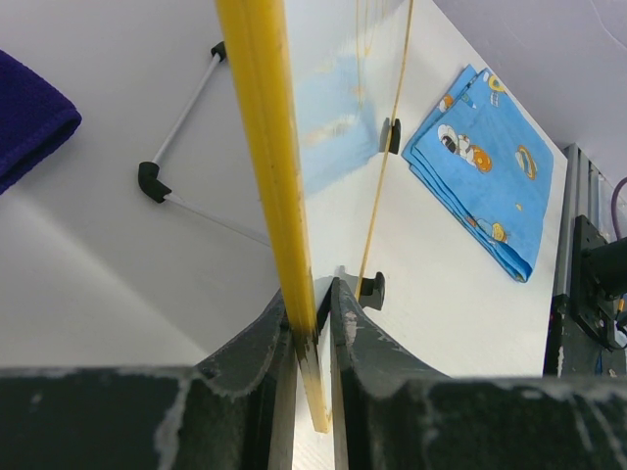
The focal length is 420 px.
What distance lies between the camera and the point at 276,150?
6.4 cm

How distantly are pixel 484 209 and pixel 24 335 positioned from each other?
402mm

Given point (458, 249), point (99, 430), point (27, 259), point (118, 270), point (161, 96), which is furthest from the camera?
point (458, 249)

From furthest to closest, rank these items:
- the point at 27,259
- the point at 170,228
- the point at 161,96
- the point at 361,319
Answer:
the point at 161,96 → the point at 170,228 → the point at 27,259 → the point at 361,319

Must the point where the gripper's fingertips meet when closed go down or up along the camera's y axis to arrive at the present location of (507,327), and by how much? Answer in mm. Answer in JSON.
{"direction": "down", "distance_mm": 67}

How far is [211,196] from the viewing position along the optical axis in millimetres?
269

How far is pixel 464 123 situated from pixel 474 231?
0.149m

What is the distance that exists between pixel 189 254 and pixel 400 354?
184 mm

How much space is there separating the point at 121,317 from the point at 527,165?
51.1 cm

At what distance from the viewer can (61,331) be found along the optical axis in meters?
0.193

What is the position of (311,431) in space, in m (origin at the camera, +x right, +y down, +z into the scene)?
(-0.001, 0.110, 0.237)

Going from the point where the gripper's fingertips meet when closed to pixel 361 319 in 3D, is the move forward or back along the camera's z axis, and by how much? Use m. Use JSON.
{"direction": "back", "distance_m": 0.043}

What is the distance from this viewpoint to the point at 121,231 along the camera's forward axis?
22.8cm

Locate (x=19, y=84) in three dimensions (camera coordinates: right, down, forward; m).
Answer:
(-0.149, -0.076, 0.214)

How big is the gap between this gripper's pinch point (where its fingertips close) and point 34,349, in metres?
0.131

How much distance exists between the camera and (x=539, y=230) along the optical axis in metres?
0.476

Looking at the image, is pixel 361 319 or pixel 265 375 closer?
pixel 265 375

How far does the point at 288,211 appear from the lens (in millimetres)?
74

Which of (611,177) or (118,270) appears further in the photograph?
(611,177)

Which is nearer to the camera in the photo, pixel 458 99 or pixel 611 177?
pixel 458 99

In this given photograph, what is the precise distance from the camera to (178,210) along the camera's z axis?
0.828 ft

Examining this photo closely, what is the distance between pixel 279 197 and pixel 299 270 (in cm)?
2.2

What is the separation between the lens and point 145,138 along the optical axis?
0.260m

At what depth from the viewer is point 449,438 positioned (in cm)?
3.1

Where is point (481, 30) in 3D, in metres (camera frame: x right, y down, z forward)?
(0.277, -0.337, 0.692)

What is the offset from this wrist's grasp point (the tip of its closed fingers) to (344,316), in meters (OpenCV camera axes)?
(0.008, 0.002, -0.042)
